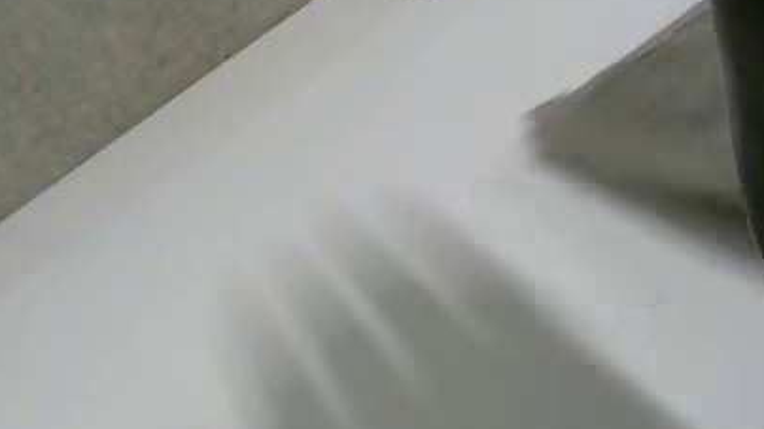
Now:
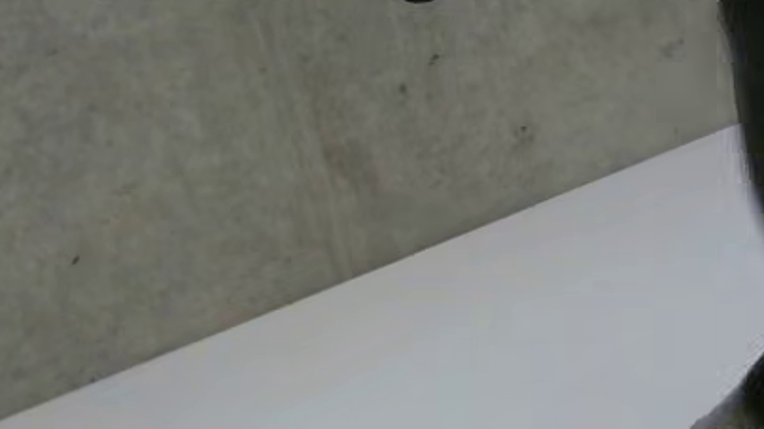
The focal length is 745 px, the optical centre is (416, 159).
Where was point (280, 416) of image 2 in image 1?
[432, 9]
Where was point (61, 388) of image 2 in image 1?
[204, 67]
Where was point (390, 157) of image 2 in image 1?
out of view
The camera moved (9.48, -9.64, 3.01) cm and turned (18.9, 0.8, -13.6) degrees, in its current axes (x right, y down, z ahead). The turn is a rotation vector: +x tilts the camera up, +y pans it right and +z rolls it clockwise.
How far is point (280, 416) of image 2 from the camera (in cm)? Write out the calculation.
Match in image 1: (432, 9)
Lens distortion: small
With the camera's turn undone = (432, 9) rotated by (-18.9, -0.8, 13.6) degrees = (427, 262)
Parallax in y = 262 − 416 = -154 px
Pixels from centre = 262 − 159 = 103 px
Depth = (focal length × move down − pixels from centre × move ahead) ÷ parallax = (745 × (-9.64) − 103 × 3.01) ÷ (-154) = (-7181.8 − 310.03) ÷ (-154) = -7491.83 ÷ (-154) = 48.6 cm
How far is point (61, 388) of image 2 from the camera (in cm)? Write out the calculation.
Match in image 1: (204, 67)
Lens distortion: small
With the camera's turn undone = (204, 67) rotated by (-18.9, -0.8, 13.6) degrees = (191, 264)
Parallax in x = 191 − 61 = 130 px
Pixels from centre = 191 − 416 = -225 px
Depth = (focal length × move right − pixels from centre × move ahead) ÷ parallax = (745 × 9.48 − (-225) × 3.01) ÷ 130 = (7062.6 − (-677.25)) ÷ 130 = 7739.85 ÷ 130 = 59.5 cm
